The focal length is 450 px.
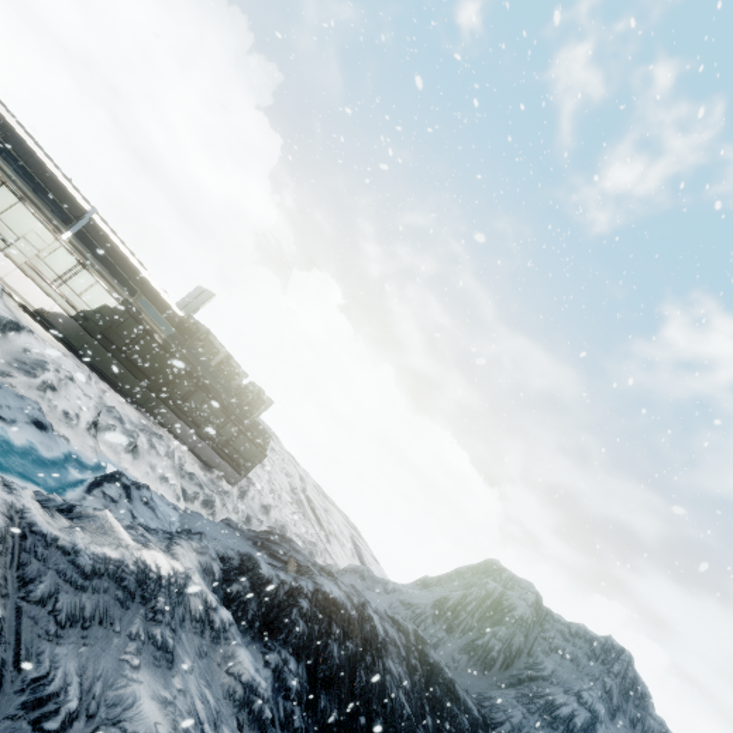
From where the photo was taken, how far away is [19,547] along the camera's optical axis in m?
5.37

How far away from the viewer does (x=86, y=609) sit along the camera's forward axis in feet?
18.7

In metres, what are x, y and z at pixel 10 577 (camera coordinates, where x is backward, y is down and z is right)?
(-5.07, 2.50, -4.22)

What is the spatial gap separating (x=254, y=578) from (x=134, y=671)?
733 cm

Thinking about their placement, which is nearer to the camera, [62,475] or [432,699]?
[62,475]

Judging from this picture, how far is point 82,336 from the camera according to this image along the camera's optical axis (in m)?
18.5

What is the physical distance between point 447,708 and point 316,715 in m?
11.4

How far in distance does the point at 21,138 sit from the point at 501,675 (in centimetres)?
3680

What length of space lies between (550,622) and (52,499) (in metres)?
34.3

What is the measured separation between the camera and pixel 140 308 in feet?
65.9

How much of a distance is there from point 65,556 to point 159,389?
638 inches

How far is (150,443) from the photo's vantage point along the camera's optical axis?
17487 millimetres

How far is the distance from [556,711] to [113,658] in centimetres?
2579

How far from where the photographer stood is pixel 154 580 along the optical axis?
22.9ft

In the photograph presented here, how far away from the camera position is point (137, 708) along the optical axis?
17.8ft

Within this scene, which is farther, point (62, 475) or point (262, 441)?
point (262, 441)

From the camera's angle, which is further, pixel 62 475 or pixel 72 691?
pixel 62 475

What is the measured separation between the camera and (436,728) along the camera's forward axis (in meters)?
18.4

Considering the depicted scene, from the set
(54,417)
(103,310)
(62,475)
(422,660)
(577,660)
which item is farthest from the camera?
(577,660)

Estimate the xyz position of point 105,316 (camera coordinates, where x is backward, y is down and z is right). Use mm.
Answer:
(-18763, -2064, -11092)

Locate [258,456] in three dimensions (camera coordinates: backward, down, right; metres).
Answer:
(-25.08, 5.12, -6.16)

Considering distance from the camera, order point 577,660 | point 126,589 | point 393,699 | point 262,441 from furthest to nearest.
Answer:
1. point 577,660
2. point 262,441
3. point 393,699
4. point 126,589

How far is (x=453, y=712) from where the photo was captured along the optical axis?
19656mm
